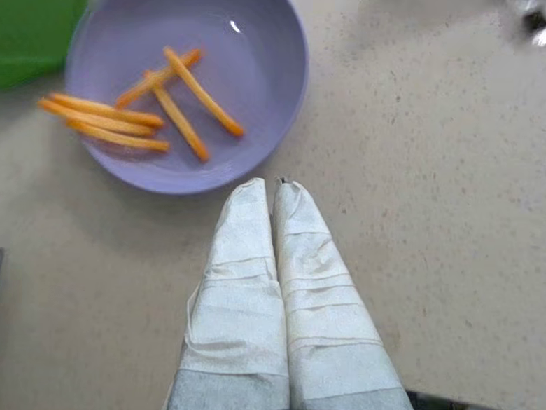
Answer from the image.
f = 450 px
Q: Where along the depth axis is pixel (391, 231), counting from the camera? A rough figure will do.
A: 36 cm or so.
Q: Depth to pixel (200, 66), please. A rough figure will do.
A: About 38 cm from the camera.
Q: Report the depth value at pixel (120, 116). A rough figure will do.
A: 37 cm or so.
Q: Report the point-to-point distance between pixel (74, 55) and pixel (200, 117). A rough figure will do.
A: 12 cm or so.
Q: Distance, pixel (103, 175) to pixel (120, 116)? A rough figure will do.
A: That's roughly 5 cm.
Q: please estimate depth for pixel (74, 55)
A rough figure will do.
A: I'd estimate 36 cm.
